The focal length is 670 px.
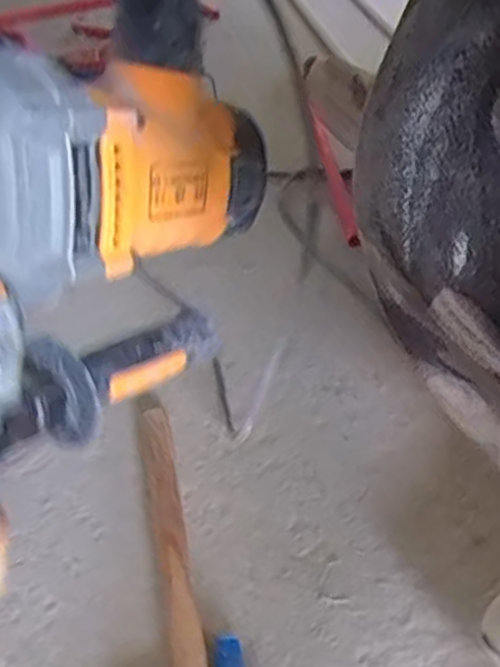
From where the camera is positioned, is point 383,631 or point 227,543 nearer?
point 383,631

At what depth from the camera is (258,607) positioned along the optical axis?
495 millimetres

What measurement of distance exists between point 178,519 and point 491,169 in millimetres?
449

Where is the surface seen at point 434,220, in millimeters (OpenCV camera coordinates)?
(44, -26, 161)

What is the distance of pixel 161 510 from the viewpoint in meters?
0.55

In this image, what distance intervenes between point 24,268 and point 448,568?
38.7cm

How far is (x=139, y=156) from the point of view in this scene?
1.103ft

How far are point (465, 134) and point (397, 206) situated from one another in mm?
23

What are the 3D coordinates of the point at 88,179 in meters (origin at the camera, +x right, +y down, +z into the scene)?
(-0.071, -0.067, 0.314)

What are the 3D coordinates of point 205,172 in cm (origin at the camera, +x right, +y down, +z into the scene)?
(-2.4, -8.5, 38.0)

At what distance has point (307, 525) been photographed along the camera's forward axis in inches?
21.64

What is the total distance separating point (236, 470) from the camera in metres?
0.60

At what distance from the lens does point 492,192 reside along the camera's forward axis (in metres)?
0.15

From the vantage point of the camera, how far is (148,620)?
49.5cm

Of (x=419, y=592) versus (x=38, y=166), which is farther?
(x=419, y=592)

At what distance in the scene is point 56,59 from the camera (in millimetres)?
313

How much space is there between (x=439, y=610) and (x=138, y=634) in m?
0.23

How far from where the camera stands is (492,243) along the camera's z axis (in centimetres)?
15.4

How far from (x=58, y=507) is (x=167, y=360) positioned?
0.23 m

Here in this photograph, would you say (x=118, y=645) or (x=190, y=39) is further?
(x=118, y=645)

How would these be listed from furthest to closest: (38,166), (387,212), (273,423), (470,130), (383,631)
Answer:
1. (273,423)
2. (383,631)
3. (38,166)
4. (387,212)
5. (470,130)

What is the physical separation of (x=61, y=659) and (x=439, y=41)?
47.6 cm

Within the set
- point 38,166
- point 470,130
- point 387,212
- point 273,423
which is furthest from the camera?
point 273,423
